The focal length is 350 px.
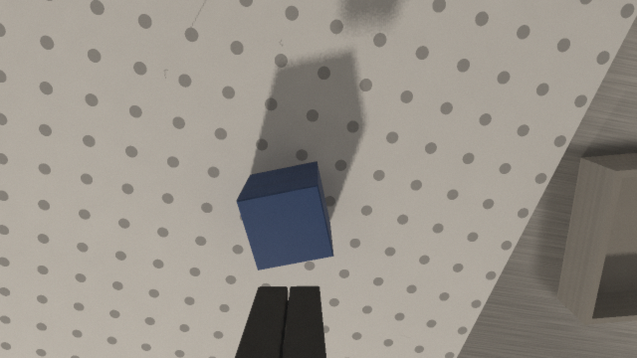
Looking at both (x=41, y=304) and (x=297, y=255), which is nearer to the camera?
(x=297, y=255)

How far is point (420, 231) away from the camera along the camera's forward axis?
0.583 feet

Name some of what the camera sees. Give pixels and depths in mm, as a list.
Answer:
- block [286, 216]: 138 mm

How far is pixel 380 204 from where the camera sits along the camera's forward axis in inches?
6.79

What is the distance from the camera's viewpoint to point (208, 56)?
148 mm

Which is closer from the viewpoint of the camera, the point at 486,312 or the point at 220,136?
the point at 220,136

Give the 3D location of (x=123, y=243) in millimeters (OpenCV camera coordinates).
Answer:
(-99, 33, 178)

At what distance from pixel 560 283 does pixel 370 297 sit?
10.4 centimetres

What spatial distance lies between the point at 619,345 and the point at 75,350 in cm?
32.0

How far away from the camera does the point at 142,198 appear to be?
0.556 feet

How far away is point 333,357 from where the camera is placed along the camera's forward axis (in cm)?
20.5

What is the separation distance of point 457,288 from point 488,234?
0.035 meters

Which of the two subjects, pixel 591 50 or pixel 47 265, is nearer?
pixel 591 50

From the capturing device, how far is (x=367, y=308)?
0.193 metres

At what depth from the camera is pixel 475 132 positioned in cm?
16.1

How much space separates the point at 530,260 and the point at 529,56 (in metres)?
0.106

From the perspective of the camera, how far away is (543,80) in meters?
0.154

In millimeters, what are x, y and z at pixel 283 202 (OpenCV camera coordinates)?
(-14, 9, 136)
